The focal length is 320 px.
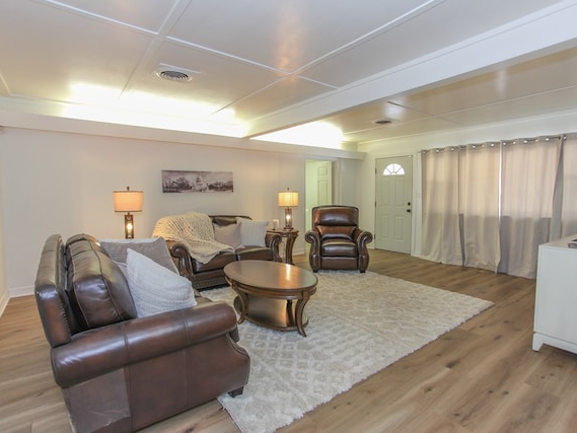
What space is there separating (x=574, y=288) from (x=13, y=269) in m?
5.69

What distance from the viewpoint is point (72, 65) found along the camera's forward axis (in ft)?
9.56

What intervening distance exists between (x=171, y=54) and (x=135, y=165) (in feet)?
7.78

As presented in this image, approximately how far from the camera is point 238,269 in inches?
129

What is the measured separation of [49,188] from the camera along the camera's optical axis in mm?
4046

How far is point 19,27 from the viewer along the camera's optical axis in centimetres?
225

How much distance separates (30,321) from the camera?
319cm

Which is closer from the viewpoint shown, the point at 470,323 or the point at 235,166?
the point at 470,323

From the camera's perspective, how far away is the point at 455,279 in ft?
15.0

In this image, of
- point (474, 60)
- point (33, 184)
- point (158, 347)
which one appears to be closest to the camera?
point (158, 347)

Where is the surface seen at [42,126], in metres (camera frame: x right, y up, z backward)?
(-2.94, 1.08, -3.89)

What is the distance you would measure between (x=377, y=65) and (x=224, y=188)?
3292 millimetres

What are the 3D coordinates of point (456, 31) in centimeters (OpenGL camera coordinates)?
(118, 129, -218)

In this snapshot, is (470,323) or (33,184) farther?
(33,184)

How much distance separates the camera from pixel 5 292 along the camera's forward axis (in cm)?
375

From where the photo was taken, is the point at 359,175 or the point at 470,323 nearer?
the point at 470,323

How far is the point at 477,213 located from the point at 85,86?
5.81m

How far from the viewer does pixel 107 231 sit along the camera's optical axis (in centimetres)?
442

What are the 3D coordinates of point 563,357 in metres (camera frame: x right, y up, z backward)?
(2.18, -1.12, -2.44)

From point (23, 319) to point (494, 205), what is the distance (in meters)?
6.35

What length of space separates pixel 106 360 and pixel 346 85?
305 cm

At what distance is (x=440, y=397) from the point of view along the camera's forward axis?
1.98m

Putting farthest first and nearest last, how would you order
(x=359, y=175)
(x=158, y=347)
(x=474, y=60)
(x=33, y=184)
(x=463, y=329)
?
(x=359, y=175), (x=33, y=184), (x=463, y=329), (x=474, y=60), (x=158, y=347)
